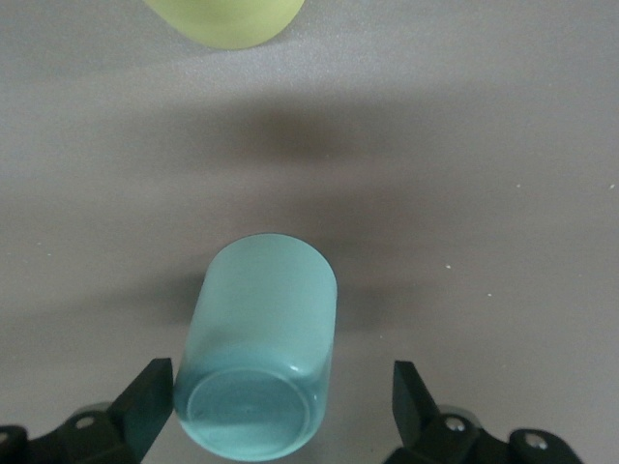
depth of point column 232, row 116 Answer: about 17.6 cm
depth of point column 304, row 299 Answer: about 16.1 cm
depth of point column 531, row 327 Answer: about 22.3 cm
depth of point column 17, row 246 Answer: about 19.8 cm
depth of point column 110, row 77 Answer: about 16.9 cm
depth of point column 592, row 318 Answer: about 22.1 cm
